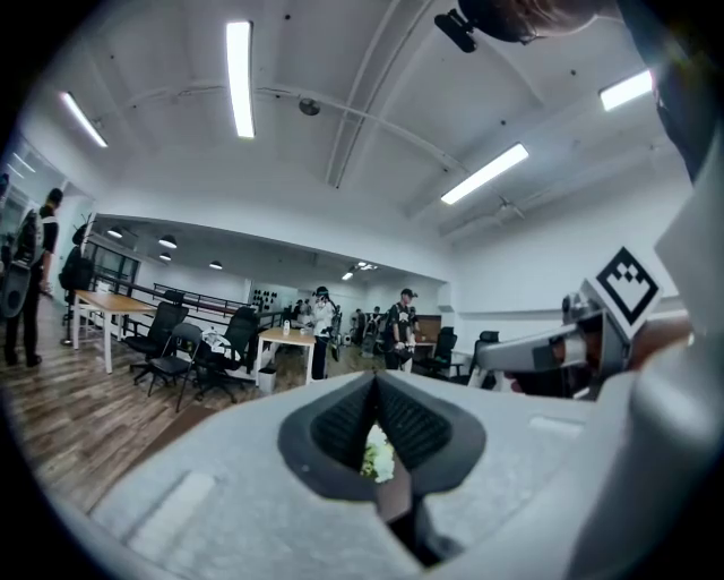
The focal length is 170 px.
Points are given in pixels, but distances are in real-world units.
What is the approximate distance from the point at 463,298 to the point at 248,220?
4367mm

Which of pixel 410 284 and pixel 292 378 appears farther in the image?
pixel 410 284

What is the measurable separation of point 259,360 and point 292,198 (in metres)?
2.662

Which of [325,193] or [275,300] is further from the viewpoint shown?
[275,300]

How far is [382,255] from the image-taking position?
3129 millimetres

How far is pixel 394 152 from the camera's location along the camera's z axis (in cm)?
215.6

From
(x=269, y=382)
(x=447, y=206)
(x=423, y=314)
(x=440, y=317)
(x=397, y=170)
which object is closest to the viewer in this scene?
(x=269, y=382)

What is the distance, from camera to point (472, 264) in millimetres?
3332

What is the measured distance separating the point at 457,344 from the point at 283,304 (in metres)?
4.706

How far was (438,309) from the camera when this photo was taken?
13.546 feet

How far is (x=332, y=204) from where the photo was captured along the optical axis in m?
2.894

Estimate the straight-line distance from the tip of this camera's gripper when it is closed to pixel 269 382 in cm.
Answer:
262.5

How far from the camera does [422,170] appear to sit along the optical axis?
94.15 inches

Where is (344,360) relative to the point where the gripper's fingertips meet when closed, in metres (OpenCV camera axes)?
(-0.654, 1.858, 4.135)

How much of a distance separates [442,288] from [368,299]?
2348mm

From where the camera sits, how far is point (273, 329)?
273.3cm

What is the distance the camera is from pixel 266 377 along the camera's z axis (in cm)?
197.0

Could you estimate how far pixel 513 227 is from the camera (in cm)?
251.1

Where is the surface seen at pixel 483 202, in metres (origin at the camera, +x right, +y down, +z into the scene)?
(2.130, -1.599, 2.641)

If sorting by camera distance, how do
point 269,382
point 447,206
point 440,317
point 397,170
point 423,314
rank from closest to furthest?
point 269,382, point 397,170, point 447,206, point 440,317, point 423,314

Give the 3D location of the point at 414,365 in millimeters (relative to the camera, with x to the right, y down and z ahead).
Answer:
(1150, 1964, 4036)

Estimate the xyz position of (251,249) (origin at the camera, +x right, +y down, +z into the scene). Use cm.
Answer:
(-340.3, -110.6, 432.5)

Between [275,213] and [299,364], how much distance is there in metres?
3.002

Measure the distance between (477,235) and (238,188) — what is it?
15.625 ft

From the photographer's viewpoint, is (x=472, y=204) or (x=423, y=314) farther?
(x=423, y=314)

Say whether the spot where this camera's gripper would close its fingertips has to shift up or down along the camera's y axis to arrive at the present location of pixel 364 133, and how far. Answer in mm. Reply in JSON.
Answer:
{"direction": "up", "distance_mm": 2126}

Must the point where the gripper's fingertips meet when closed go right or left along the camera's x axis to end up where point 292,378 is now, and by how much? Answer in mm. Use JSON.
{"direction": "left", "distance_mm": 1295}
